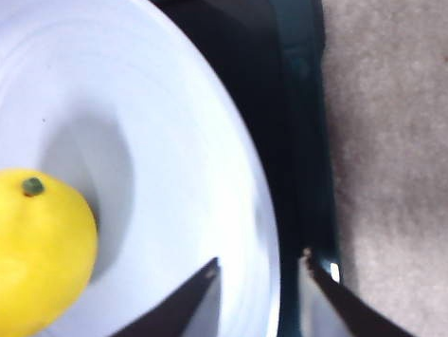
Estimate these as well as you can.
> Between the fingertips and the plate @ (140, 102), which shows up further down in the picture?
The fingertips are further down in the picture.
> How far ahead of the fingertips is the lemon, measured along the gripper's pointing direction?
That'd be 0.016 m.
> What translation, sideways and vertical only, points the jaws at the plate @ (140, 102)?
Move 0.044 m left and 0.045 m up.
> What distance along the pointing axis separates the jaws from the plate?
Still 0.050 m.
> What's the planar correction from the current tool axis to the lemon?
0.079 m left and 0.001 m up, then it's aligned.
